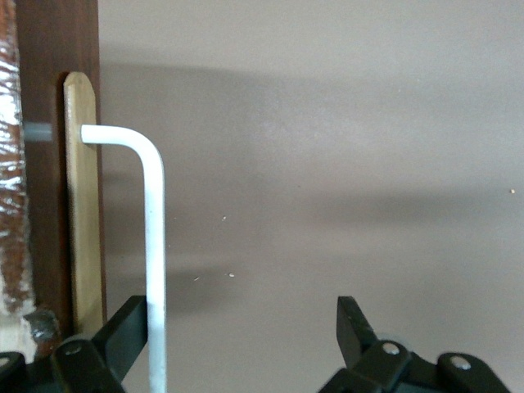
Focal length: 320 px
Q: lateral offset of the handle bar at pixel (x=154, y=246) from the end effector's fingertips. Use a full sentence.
Seen from the wrist camera, the handle bar at pixel (x=154, y=246) is offset from the fingertips by 1.4 in to the left.
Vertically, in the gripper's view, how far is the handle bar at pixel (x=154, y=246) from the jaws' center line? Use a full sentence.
For the arm to point straight at the handle bar at pixel (x=154, y=246), its up/down shift in the gripper's own frame is 1.8 in up.
